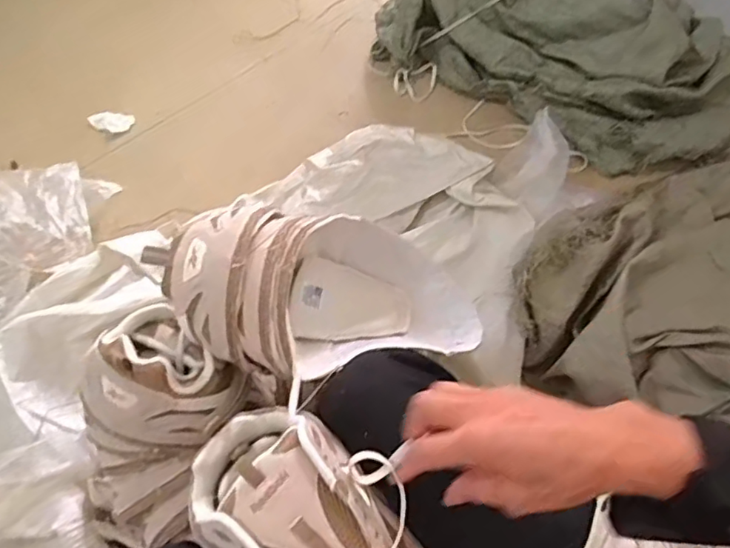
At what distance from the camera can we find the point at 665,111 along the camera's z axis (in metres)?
1.04

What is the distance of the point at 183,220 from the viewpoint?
1.04 meters

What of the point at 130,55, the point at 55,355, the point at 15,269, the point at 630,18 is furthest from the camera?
the point at 130,55

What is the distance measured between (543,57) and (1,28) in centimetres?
158.8

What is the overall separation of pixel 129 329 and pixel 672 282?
75.6 cm

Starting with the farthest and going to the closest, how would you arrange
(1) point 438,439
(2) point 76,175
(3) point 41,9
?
(3) point 41,9 > (2) point 76,175 > (1) point 438,439

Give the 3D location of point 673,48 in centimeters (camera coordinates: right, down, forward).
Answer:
(54.7, -40.0, 99.1)

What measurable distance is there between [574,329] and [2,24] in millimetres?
1852

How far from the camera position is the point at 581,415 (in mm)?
320

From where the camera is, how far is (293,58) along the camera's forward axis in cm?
126.5

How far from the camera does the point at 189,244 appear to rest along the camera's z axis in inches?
19.51

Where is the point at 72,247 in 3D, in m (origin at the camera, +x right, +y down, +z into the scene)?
(-0.545, -0.049, 1.040)

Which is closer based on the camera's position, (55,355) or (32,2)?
(55,355)

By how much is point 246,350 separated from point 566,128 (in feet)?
2.84

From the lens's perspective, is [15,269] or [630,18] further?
[630,18]

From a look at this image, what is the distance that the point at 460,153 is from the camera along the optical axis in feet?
3.34

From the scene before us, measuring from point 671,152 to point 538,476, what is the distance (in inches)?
34.98

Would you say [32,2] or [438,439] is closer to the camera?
[438,439]

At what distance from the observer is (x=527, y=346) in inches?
32.96

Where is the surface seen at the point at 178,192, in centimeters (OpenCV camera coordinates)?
(-37.4, -16.4, 112.2)

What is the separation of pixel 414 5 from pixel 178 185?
0.65 metres

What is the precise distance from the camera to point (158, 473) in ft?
1.70

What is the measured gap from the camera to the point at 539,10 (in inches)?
43.51
